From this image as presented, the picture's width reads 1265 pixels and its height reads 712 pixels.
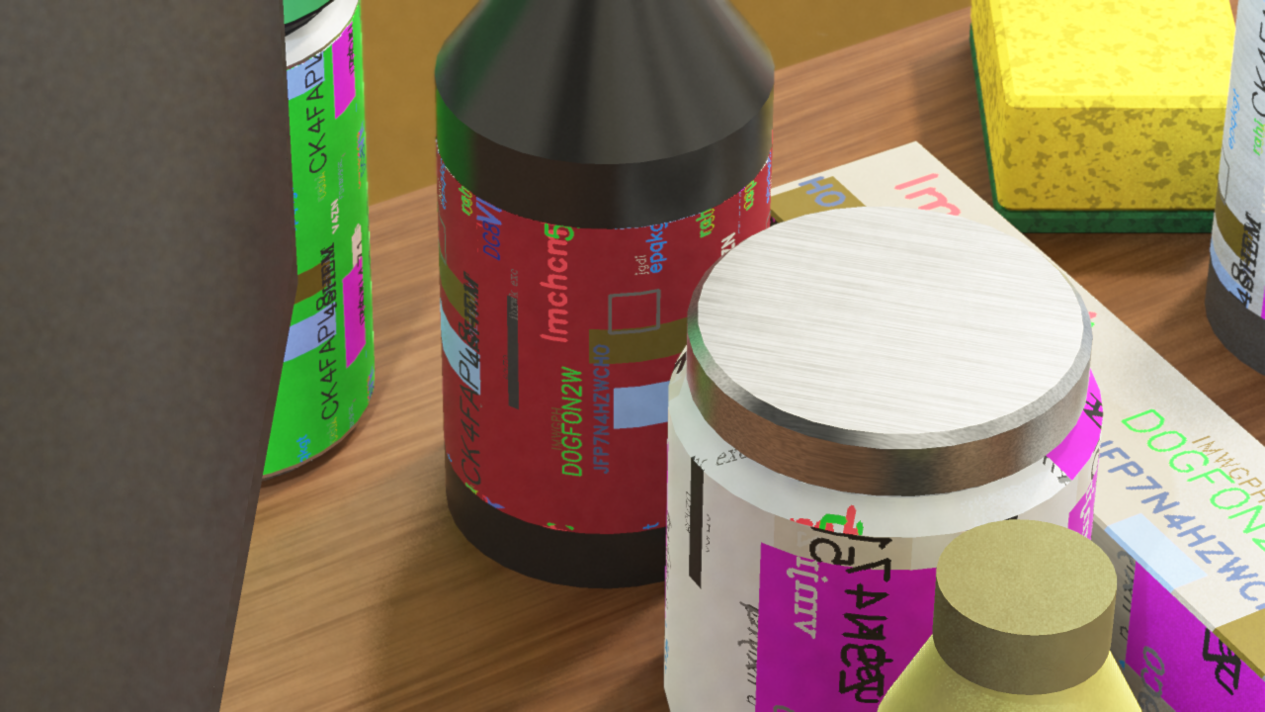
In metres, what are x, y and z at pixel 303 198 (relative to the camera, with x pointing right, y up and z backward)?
(-0.068, 0.033, -0.828)

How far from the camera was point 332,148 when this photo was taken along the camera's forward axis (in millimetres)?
829

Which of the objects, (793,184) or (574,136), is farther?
(793,184)

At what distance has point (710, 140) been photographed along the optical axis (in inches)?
30.77

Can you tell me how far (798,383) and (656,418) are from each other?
0.271 feet

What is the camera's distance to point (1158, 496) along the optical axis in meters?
0.807

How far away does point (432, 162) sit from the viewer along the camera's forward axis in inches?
104.03

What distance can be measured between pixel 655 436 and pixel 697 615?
0.191 feet

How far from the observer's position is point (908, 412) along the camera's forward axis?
730 mm

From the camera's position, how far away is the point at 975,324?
752 millimetres

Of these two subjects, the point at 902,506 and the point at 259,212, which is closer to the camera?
the point at 259,212

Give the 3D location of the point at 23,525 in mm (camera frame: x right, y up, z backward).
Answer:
(-69, -19, -451)

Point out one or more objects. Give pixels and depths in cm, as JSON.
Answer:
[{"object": "sponge", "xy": [1103, 112], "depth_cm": 92.5}]

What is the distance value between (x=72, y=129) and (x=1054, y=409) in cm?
30.0

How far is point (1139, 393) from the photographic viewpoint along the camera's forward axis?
2.738 ft

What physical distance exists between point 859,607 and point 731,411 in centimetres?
4.4

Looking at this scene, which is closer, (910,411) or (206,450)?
(206,450)

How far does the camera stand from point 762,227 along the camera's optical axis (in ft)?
2.665
